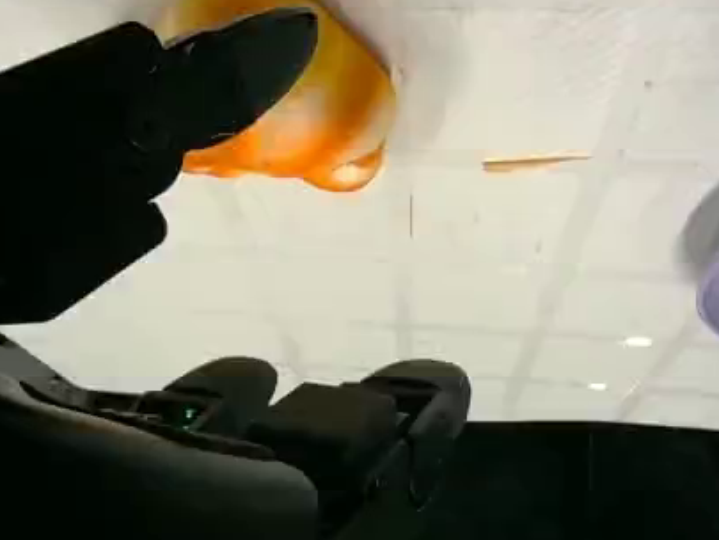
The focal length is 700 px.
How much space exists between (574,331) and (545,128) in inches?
7.85

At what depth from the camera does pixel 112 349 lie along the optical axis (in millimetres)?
574

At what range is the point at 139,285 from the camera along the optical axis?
459 millimetres

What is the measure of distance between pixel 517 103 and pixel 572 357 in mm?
261

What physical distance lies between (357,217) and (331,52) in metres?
0.135

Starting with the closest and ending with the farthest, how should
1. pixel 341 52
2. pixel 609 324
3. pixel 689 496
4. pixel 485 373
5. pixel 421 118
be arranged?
pixel 341 52 → pixel 421 118 → pixel 609 324 → pixel 485 373 → pixel 689 496

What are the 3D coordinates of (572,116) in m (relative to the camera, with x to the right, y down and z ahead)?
(0.083, -0.059, 0.279)

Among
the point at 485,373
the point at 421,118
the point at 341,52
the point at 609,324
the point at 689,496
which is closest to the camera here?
the point at 341,52

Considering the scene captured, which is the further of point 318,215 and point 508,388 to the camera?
point 508,388

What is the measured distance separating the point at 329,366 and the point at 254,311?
0.337 ft

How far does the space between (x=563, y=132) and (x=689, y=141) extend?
49 millimetres

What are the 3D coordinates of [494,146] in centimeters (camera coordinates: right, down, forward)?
(5.6, -5.1, 29.9)

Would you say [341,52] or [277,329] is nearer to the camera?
[341,52]

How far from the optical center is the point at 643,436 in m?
0.931

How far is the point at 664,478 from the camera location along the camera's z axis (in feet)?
2.967

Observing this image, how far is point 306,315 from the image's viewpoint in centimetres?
47.2

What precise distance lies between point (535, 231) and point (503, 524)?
2.141 ft

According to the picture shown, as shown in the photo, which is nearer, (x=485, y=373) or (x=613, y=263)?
(x=613, y=263)

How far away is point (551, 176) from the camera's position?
313mm

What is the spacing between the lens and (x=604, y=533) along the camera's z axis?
870mm

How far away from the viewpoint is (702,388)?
511 millimetres

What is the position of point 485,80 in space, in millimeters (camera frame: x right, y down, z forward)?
(47, -70, 268)

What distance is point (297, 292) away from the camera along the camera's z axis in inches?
17.46
